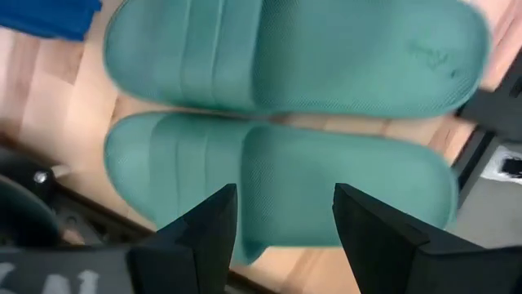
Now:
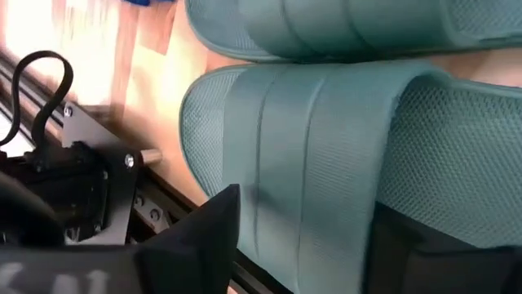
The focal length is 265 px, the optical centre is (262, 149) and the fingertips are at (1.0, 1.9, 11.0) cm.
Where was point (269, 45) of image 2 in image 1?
[171, 100]
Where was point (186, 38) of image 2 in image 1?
[96, 74]
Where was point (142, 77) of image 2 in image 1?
[45, 100]
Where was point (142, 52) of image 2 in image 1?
[45, 78]
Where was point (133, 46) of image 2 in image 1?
[32, 70]
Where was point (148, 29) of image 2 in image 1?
[51, 59]
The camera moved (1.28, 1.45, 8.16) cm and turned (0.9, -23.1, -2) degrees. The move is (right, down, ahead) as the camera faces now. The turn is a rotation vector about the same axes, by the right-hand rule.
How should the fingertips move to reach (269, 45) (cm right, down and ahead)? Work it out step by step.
Same point in image 1: (171, 100)
Lens distortion: small
Corrected for the turn = (171, 100) rotated by (-0.9, 23.1, 2) degrees = (283, 106)
Parallax in y = 106 - 45 = 61 px
Pixels from centre = 106 - 149 = -43 px
Depth = (focal length * move down - pixels from centre * move ahead) / parallax = (265 * 1.45 - (-43) * 8.16) / 61 = (384.25 - (-350.88)) / 61 = 735.13 / 61 = 12.1 cm
Right of the camera = (x - centre x) * depth / focal length = (269 - 262) * 12.1 / 265 = 0.3 cm
Down from the camera = (y - centre y) * depth / focal length = (45 - 149) * 12.1 / 265 = -4.7 cm
Offset = (right, down, depth) - fingertips = (0.3, -4.7, 12.1) - (1.0, 1.9, 11.0) = (-0.7, -6.6, 1.1) cm
Between the fingers? no
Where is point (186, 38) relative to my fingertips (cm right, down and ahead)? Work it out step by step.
Same point in image 1: (96, 74)
Lens distortion: small
Corrected for the turn = (96, 74) rotated by (-0.9, 23.1, 2) degrees = (223, 85)
Parallax in y = 85 - 38 = 47 px
Pixels from centre = 85 - 149 = -64 px
Depth = (focal length * move down - pixels from centre * move ahead) / parallax = (265 * 1.45 - (-64) * 8.16) / 47 = (384.25 - (-522.24)) / 47 = 906.49 / 47 = 19.3 cm
Right of the camera = (x - centre x) * depth / focal length = (186 - 262) * 19.3 / 265 = -5.5 cm
Down from the camera = (y - centre y) * depth / focal length = (38 - 149) * 19.3 / 265 = -8.1 cm
Offset = (right, down, depth) - fingertips = (-5.5, -8.1, 19.3) - (1.0, 1.9, 11.0) = (-6.5, -10.0, 8.3) cm
Between the fingers? no
